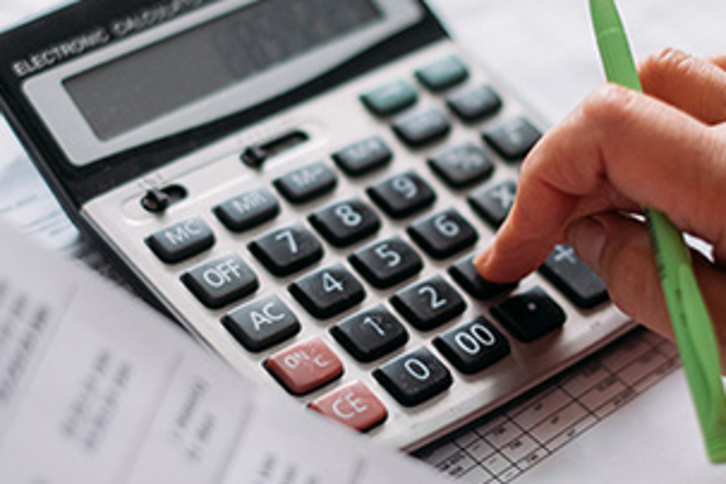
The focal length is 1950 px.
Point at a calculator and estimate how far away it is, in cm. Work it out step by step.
Location: (300, 178)
Edges: (80, 1), (554, 374)
Span in the image = √((554 − 80)² + (374 − 1)²) = 603 px
Actual span ≈ 17.5 cm
Depth = focal length × actual span / span in the image = 1950 × 17.5 / 603 = 56.6 cm
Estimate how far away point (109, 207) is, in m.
0.547
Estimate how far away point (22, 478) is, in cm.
43.9
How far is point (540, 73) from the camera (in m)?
0.663
